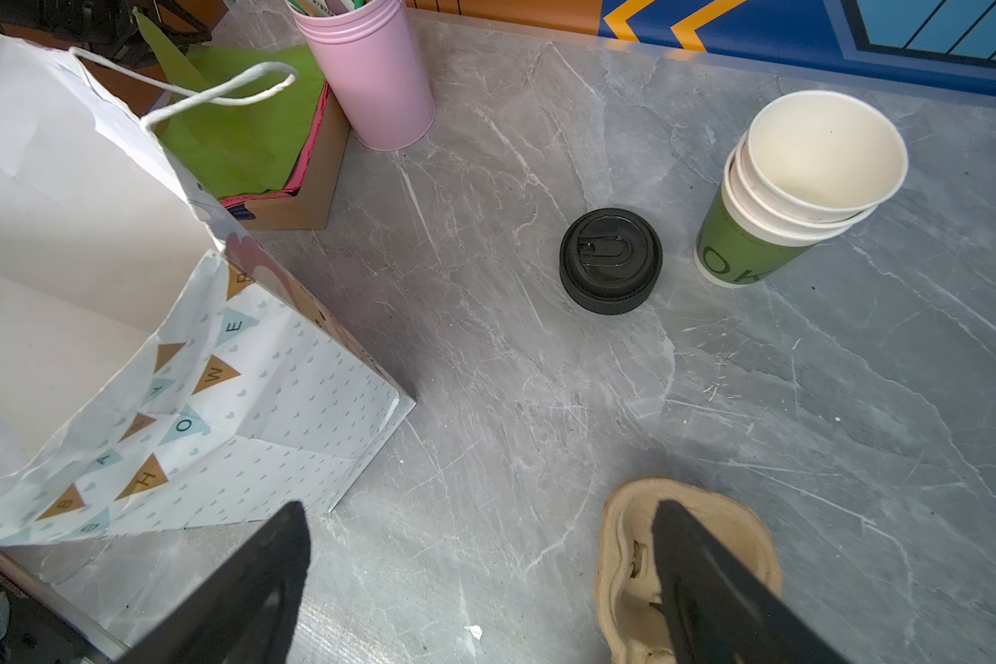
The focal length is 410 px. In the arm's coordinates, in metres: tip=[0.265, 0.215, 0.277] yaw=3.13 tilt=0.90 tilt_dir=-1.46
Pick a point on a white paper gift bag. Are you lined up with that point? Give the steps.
White paper gift bag: pixel (163, 392)
Going straight down, the gripper lands at: (524, 495)
Gap right in the image ~ -0.114 m
Gap up in the image ~ 0.036 m
Image right, in the arm's axes = (cos(yaw), sin(yaw)) = (cos(3.13), sin(3.13)) = (-1.000, 0.012)
Image up, in the arm's axes = (-sin(yaw), cos(yaw)) = (-0.012, -1.000)
Move = gap right * image right + gap up * image up = -0.114 * (-1.000, 0.012) + 0.036 * (-0.012, -1.000) = (0.114, -0.037) m
New position = tip + move = (0.265, 0.215) + (0.114, -0.037) = (0.379, 0.178) m
Length of the move = sqrt(0.114**2 + (-0.037)**2) = 0.120 m
Lined up (within 0.02 m)? 0.120 >= 0.02, so no
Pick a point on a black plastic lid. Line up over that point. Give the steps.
Black plastic lid: pixel (612, 252)
Going straight down, the gripper lands at: (524, 495)
Gap right in the image ~ 0.088 m
Gap up in the image ~ 0.180 m
Image right, in the arm's axes = (cos(yaw), sin(yaw)) = (cos(3.13), sin(3.13)) = (-1.000, 0.012)
Image up, in the arm's axes = (-sin(yaw), cos(yaw)) = (-0.012, -1.000)
Move = gap right * image right + gap up * image up = 0.088 * (-1.000, 0.012) + 0.180 * (-0.012, -1.000) = (-0.090, -0.179) m
New position = tip + move = (0.265, 0.215) + (-0.090, -0.179) = (0.175, 0.036) m
Length of the move = sqrt((-0.090)**2 + (-0.179)**2) = 0.200 m
Lined up before the move (within 0.02 m)? 0.200 >= 0.02, so no
